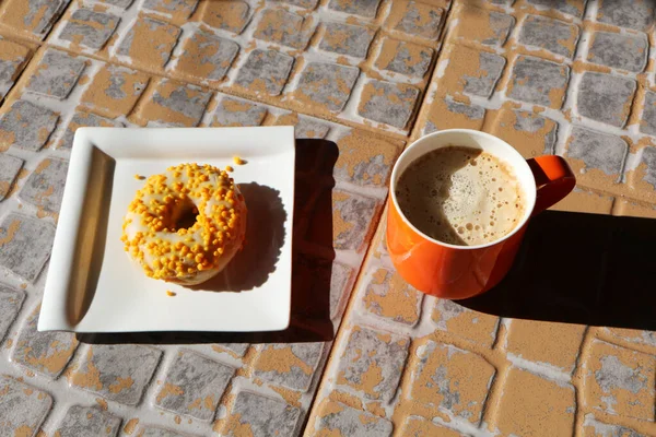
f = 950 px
Input: What's the minimum gripper opening that fits around the coffee @ <460, 196>?
Output: 3.1 inches.
Input: How broad is the white square plate @ <121, 282>?
Output: 6.6 inches.
Input: Give me the width of the orange mug @ <482, 258>, please.
Output: 3.7 inches.
Input: To pick up the mug rim @ <471, 134>, how wide is it across?
Output: 3.3 inches.
Input: How far away from the viewer does the donut @ <185, 224> sit?
Output: 25.3 inches.
Input: will need to grip the donut @ <185, 224>, how wide is it
Output: 3.2 inches.
